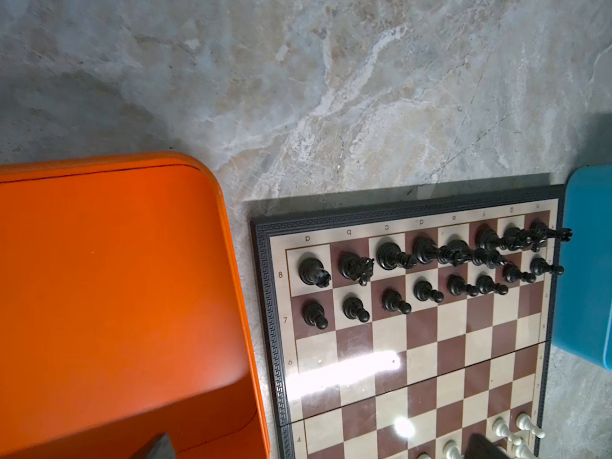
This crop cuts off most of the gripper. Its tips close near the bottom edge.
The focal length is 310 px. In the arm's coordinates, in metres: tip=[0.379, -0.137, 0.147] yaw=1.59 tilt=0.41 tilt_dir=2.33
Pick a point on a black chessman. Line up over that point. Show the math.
Black chessman: pixel (313, 274)
Where the gripper would land: (259, 317)
Offset right in the image ≈ 0.032 m
Offset up in the image ≈ 0.030 m
Image right, in the arm's axes = (cos(yaw), sin(yaw)) = (cos(1.59), sin(1.59)) = (-0.019, 1.000)
Image up, in the arm's axes = (-sin(yaw), cos(yaw)) = (-1.000, -0.019)
Move = offset right × image right + offset up × image up = 0.032 × (-0.019, 1.000) + 0.030 × (-1.000, -0.019) = (-0.031, 0.031) m
Goal = tip + move = (0.379, -0.137) + (-0.031, 0.031) = (0.348, -0.106) m
Length of the move = √((-0.031)² + 0.031²) = 0.044 m
Lined up to begin with (within 0.02 m)? 0.044 ≥ 0.02, so no
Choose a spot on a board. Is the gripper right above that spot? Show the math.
Board: pixel (442, 368)
Where the gripper would land: (259, 317)
Offset right in the image ≈ 0.161 m
Offset up in the image ≈ -0.062 m
Image right, in the arm's axes = (cos(yaw), sin(yaw)) = (cos(1.59), sin(1.59)) = (-0.019, 1.000)
Image up, in the arm's axes = (-sin(yaw), cos(yaw)) = (-1.000, -0.019)
Move = offset right × image right + offset up × image up = 0.161 × (-0.019, 1.000) + (-0.062) × (-1.000, -0.019) = (0.059, 0.162) m
Goal = tip + move = (0.379, -0.137) + (0.059, 0.162) = (0.438, 0.025) m
Length of the move = √(0.059² + 0.162²) = 0.172 m
Lined up (within 0.02 m)? 0.172 ≥ 0.02, so no
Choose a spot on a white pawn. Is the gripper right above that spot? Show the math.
White pawn: pixel (523, 420)
Where the gripper would land: (259, 317)
Offset right in the image ≈ 0.268 m
Offset up in the image ≈ -0.133 m
Image right, in the arm's axes = (cos(yaw), sin(yaw)) = (cos(1.59), sin(1.59)) = (-0.019, 1.000)
Image up, in the arm's axes = (-sin(yaw), cos(yaw)) = (-1.000, -0.019)
Move = offset right × image right + offset up × image up = 0.268 × (-0.019, 1.000) + (-0.133) × (-1.000, -0.019) = (0.128, 0.271) m
Goal = tip + move = (0.379, -0.137) + (0.128, 0.271) = (0.507, 0.134) m
Length of the move = √(0.128² + 0.271²) = 0.300 m
Lined up (within 0.02 m)? 0.300 ≥ 0.02, so no
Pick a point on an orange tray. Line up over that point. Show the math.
Orange tray: pixel (70, 329)
Where the gripper would land: (259, 317)
Offset right in the image ≈ -0.112 m
Offset up in the image ≈ 0.002 m
Image right, in the arm's axes = (cos(yaw), sin(yaw)) = (cos(1.59), sin(1.59)) = (-0.019, 1.000)
Image up, in the arm's axes = (-sin(yaw), cos(yaw)) = (-1.000, -0.019)
Move = offset right × image right + offset up × image up = -0.112 × (-0.019, 1.000) + 0.002 × (-1.000, -0.019) = (0.000, -0.112) m
Goal = tip + move = (0.379, -0.137) + (0.000, -0.112) = (0.379, -0.249) m
Length of the move = √(0.000² + (-0.112)²) = 0.112 m
Lined up to begin with (within 0.02 m)? 0.112 ≥ 0.02, so no
